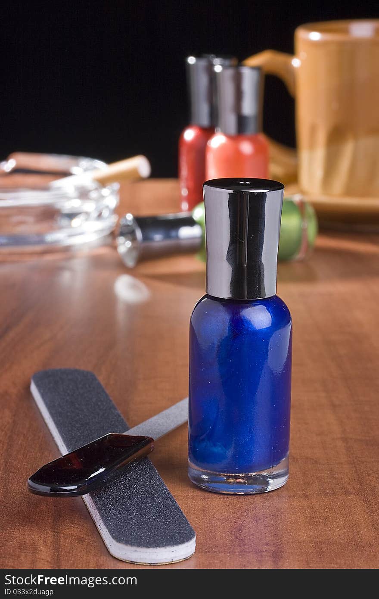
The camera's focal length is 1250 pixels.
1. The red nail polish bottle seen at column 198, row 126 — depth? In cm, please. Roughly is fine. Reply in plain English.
61cm from the camera.
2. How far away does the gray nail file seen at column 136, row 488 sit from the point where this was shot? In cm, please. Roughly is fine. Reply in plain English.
31cm or so.
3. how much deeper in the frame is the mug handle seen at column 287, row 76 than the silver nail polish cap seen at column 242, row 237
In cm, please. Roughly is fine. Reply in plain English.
34cm farther.
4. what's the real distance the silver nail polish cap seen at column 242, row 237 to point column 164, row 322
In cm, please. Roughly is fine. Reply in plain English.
About 16cm apart.
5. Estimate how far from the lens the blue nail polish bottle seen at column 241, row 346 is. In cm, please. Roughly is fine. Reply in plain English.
Somewhere near 30cm.
